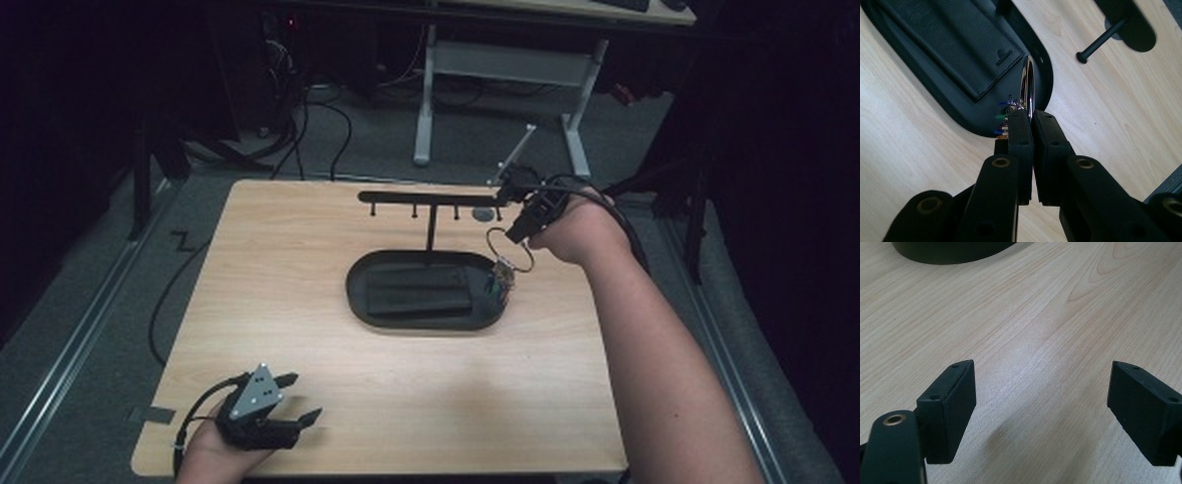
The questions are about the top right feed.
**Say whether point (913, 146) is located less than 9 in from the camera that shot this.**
no

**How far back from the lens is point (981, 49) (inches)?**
11.5

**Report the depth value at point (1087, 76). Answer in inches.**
13.4

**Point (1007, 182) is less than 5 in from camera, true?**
yes

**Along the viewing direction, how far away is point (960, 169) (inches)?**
12.0

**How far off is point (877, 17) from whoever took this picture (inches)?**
10.7

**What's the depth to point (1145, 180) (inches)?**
14.6

